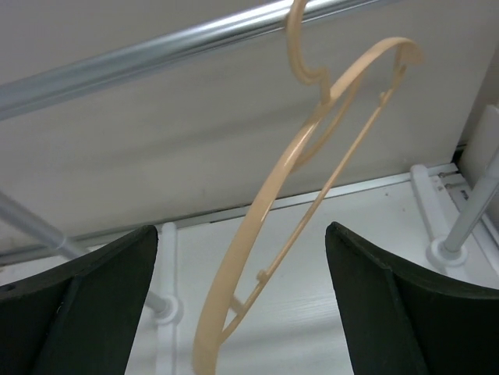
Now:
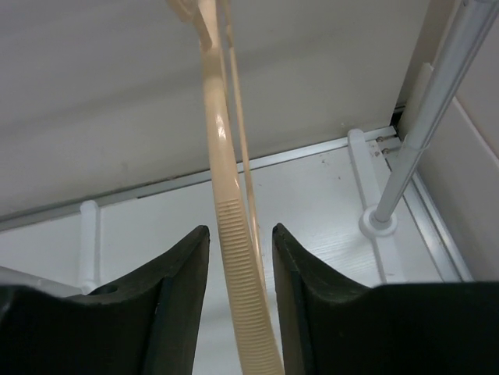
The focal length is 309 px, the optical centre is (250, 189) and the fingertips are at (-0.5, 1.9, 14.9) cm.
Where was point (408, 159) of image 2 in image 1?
[486, 188]
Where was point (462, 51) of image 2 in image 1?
out of view
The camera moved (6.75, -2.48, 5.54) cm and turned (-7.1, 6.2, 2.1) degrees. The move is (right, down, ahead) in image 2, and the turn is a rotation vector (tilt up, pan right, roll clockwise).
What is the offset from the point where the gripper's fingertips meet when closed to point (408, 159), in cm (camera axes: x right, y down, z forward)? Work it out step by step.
In image 1: (486, 188)
Lens distortion: small, but the parallax is too slight for a reliable depth
Depth by eye ~ 32.0 cm
Right of the camera = (x - centre x) * depth / focal length = (408 - 250) * 32.0 / 309 = 16.4 cm
Down from the camera = (y - centre y) * depth / focal length = (159 - 189) * 32.0 / 309 = -3.1 cm
Offset = (right, down, depth) - fingertips = (16.4, -3.1, 32.0) - (-0.5, 1.9, 14.9) = (16.9, -5.0, 17.1) cm
Would closing now pinch that exact spot? no
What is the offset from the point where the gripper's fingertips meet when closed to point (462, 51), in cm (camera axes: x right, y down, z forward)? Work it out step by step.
In image 1: out of view, so can't triangulate
Depth by eye ~ 20.6 cm
Right of the camera ~ 14.3 cm
Down from the camera ~ -9.4 cm
Offset = (right, down, depth) - fingertips = (14.3, -9.4, 20.6) - (-0.5, 1.9, 14.9) = (14.8, -11.3, 5.7) cm
Would closing now pinch that exact spot? no
